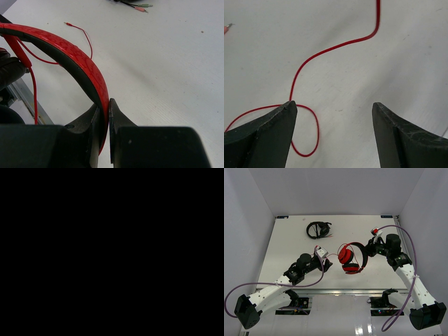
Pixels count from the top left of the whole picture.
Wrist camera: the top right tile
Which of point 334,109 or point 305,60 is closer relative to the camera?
point 334,109

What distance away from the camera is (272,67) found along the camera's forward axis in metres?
0.354

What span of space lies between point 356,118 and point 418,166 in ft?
0.836

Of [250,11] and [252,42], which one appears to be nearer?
[252,42]

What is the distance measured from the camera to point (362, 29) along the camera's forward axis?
0.383 metres

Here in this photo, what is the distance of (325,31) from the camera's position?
382mm

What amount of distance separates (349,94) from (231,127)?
209 millimetres

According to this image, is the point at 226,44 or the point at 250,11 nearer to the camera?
the point at 226,44

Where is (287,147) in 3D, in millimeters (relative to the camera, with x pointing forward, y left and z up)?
(131, 34, -45)

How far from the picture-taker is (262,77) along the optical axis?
346 millimetres

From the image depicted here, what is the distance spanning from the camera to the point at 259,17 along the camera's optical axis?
40.0 centimetres

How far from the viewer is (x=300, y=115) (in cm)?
31.8

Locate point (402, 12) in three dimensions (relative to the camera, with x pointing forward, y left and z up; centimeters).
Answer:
(39.8, -14.4, 15.4)

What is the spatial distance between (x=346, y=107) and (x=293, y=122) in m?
0.181

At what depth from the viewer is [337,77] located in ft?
1.128

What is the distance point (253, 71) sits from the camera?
0.351m
